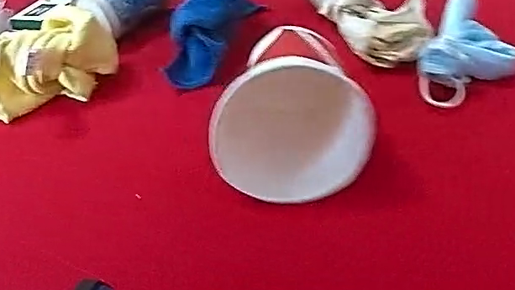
Input: If you cut the photo in half but wanted to keep the part of the yellow cloth @ column 24, row 69, which half would you keep, right or left? Return JSON.
Output: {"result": "left"}
Input: Want the yellow cloth @ column 24, row 69 closer to the image centre? Push it from which side, left or right? Return JSON.
Output: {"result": "left"}
